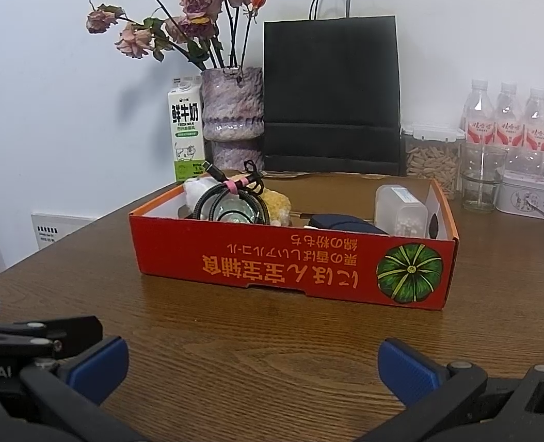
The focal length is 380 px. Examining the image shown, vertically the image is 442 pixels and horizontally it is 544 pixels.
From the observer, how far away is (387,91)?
2.039 ft

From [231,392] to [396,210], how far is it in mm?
278

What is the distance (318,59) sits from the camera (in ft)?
2.147

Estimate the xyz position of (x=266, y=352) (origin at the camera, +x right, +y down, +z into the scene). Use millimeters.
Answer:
(-4, 102, 287)

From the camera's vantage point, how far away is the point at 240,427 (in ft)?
0.702

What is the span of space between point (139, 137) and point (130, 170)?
4.09 inches

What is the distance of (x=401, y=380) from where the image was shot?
0.109m

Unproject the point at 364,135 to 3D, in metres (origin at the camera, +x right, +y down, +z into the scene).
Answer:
(0.166, -0.154, 0.664)

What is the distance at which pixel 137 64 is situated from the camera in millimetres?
909

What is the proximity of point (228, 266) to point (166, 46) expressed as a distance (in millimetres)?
538

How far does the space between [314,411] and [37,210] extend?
136.7cm

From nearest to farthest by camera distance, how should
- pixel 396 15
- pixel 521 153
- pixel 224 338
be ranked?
1. pixel 224 338
2. pixel 521 153
3. pixel 396 15

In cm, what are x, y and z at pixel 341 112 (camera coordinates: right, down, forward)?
(12.6, -19.7, 66.9)

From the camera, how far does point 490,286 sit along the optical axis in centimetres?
36.2

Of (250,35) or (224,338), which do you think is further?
(250,35)

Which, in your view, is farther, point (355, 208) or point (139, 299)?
point (355, 208)

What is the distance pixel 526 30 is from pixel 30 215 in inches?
64.35

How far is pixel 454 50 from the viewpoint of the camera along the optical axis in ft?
2.130

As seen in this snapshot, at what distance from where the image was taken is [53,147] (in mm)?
1110

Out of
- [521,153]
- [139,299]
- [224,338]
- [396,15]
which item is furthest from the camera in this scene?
[396,15]

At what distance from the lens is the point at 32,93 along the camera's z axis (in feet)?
3.524

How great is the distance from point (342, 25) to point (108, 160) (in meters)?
0.758

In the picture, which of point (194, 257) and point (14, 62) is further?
point (14, 62)
